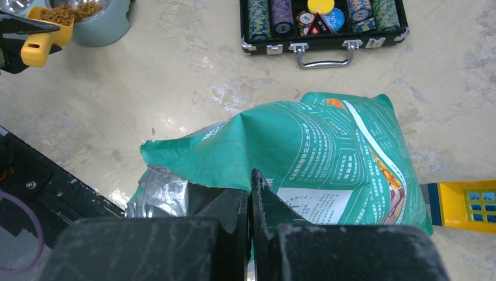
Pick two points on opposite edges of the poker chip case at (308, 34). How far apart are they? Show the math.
Real span ≈ 29.8 cm
Edges: (241, 34), (409, 34)
Apparent span = 409 - 241 = 168 px
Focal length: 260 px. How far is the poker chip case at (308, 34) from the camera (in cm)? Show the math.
Depth = focal length * real span / apparent span = 260 * 29.8 / 168 = 46.1 cm
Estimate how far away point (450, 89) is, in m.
0.455
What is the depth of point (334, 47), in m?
0.470
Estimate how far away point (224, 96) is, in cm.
47.4
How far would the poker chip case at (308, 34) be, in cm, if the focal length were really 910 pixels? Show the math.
Depth = focal length * real span / apparent span = 910 * 29.8 / 168 = 161.4 cm
